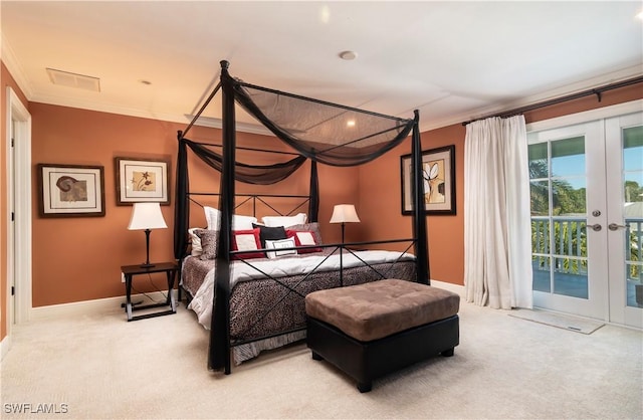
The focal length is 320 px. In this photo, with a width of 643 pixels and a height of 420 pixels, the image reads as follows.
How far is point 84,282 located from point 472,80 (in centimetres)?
462

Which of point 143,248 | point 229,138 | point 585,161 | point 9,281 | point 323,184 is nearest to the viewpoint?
point 229,138

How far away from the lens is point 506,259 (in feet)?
11.9

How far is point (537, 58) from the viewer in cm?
270

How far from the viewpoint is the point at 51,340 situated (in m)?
2.83

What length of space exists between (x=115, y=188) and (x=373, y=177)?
3.68 metres

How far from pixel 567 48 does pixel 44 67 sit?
4296mm

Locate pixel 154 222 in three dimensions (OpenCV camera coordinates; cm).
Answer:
(-180, 14, 350)

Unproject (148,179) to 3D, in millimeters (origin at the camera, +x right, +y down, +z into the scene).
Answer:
(-2114, -374, 3963)

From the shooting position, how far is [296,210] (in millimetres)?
4938

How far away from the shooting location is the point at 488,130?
374 cm

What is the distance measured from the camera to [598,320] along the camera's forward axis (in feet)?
10.3

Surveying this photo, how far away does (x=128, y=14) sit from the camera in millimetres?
2049

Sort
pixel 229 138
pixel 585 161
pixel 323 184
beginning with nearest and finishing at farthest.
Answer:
pixel 229 138
pixel 585 161
pixel 323 184

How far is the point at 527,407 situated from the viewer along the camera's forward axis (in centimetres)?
181

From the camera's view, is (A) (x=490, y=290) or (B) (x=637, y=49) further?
(A) (x=490, y=290)

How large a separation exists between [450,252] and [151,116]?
4.20 m

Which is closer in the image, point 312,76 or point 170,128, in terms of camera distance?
point 312,76

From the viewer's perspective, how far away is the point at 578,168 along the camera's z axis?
10.8 ft

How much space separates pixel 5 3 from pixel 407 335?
10.5 feet

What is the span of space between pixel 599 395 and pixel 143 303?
13.9ft

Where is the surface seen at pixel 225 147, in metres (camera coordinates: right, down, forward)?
(-0.66, -0.43, 2.22)
